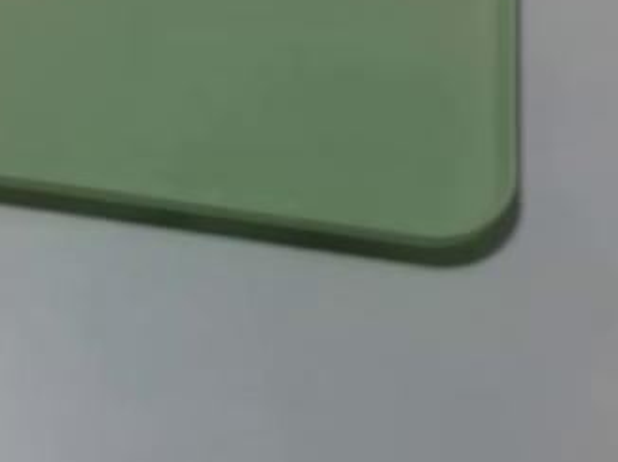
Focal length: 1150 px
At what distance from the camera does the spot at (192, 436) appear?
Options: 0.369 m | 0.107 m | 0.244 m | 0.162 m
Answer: 0.369 m
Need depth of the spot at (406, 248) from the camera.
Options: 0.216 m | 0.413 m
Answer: 0.413 m
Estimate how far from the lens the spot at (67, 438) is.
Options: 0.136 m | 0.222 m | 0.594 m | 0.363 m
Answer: 0.363 m
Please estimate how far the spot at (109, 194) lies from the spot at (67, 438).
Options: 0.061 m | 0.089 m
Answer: 0.089 m
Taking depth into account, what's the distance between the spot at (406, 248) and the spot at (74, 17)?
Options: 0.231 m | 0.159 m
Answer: 0.159 m
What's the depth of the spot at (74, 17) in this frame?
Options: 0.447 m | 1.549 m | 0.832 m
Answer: 0.447 m
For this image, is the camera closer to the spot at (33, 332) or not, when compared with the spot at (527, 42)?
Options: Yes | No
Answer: Yes
